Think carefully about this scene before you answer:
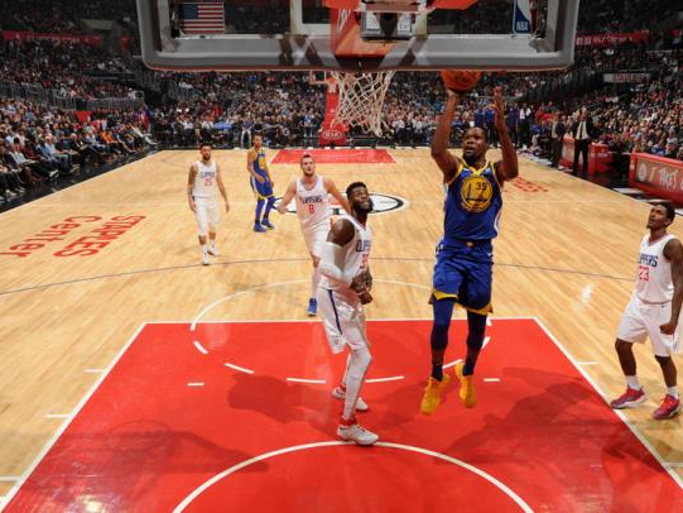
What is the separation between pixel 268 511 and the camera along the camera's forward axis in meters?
3.64

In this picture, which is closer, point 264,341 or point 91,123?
point 264,341

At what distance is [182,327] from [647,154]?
1285 cm

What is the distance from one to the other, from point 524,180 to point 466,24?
12933mm

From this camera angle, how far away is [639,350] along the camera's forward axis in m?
5.98

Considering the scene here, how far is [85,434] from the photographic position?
4.52 m

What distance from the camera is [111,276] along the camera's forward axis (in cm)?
848

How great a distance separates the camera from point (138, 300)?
750 cm

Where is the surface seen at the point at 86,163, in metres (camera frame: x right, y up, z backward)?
(-8.29, 3.02, -19.55)

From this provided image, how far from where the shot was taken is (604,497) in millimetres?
3809

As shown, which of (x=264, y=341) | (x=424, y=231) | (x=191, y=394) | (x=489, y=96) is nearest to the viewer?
(x=191, y=394)

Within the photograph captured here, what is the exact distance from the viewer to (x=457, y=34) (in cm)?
384

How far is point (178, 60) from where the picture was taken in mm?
3515

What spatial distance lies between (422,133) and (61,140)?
14704 mm

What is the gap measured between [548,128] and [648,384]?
19931mm

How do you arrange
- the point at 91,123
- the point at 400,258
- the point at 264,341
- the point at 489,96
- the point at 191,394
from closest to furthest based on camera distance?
the point at 191,394 < the point at 264,341 < the point at 400,258 < the point at 91,123 < the point at 489,96

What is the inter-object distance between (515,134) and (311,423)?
20849 millimetres

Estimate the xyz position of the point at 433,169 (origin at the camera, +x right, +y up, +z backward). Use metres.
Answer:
(2.83, 2.65, -18.54)

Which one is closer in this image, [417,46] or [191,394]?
[417,46]

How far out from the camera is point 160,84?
3287cm

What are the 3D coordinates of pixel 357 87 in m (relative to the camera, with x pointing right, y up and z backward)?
(0.30, 3.12, -11.17)

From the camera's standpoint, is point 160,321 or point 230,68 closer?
point 230,68

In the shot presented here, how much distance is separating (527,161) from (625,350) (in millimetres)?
17017
